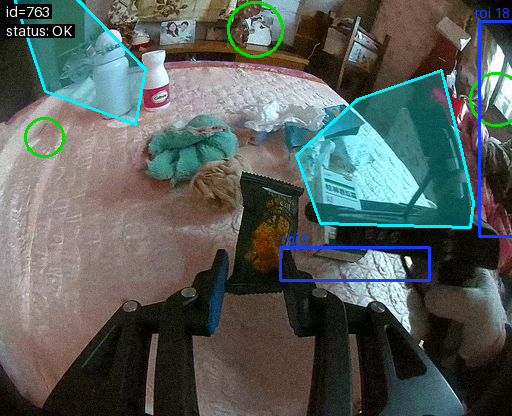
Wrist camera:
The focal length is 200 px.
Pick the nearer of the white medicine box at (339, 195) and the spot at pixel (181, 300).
spot at pixel (181, 300)
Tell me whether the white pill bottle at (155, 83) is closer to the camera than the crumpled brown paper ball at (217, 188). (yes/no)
No
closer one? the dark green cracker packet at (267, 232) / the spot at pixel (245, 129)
dark green cracker packet at (267, 232)
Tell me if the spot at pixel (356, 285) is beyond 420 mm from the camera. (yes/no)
No
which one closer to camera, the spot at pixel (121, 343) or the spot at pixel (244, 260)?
spot at pixel (121, 343)
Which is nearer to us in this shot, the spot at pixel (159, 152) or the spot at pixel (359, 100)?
spot at pixel (159, 152)
